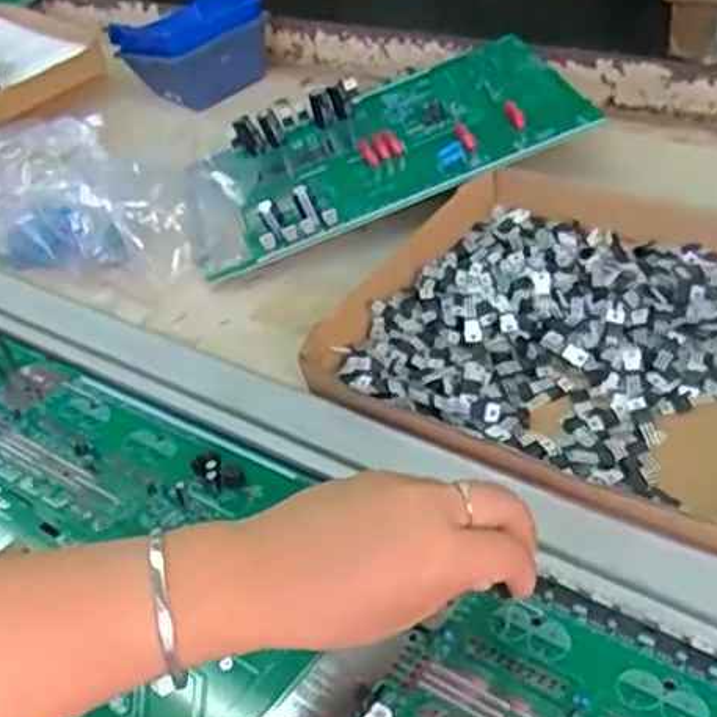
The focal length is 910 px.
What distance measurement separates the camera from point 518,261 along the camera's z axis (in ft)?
1.955

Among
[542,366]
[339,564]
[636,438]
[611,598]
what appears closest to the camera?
[339,564]

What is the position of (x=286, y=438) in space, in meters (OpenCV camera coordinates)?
(-0.041, 0.046, 0.520)

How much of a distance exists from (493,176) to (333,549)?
392mm

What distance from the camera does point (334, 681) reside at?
396 mm

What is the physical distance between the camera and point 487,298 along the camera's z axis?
57.3 centimetres

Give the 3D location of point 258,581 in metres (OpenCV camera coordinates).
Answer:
(-0.037, 0.082, 0.336)

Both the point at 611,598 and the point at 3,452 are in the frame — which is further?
the point at 3,452

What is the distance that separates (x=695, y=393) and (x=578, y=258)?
130 mm

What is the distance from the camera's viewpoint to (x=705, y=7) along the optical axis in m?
2.534

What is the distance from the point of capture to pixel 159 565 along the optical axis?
1.108 ft

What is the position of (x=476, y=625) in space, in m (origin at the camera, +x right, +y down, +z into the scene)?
(0.053, 0.120, 0.409)

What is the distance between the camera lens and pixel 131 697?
0.402m

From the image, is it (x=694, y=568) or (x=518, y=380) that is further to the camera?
(x=518, y=380)

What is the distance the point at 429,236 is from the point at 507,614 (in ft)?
0.963

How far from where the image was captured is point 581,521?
0.430 m

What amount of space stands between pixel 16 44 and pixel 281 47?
1.050ft

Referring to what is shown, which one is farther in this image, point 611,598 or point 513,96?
point 513,96

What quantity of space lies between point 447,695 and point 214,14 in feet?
2.363

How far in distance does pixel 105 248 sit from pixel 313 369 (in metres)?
0.259

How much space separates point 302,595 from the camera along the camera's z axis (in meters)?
0.337

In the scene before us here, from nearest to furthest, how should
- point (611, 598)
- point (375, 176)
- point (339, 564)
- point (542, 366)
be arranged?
point (339, 564)
point (611, 598)
point (542, 366)
point (375, 176)

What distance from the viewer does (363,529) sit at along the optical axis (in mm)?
341
